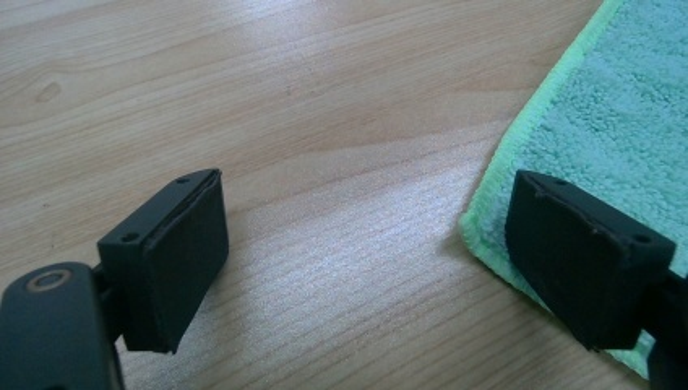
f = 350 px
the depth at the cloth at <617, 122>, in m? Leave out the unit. 0.11
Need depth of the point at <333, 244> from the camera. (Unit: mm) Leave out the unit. 102
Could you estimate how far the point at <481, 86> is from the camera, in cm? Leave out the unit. 13
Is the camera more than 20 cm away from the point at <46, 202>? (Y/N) N.
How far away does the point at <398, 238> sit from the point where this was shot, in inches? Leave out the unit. 4
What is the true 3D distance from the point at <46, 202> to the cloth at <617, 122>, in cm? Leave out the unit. 18
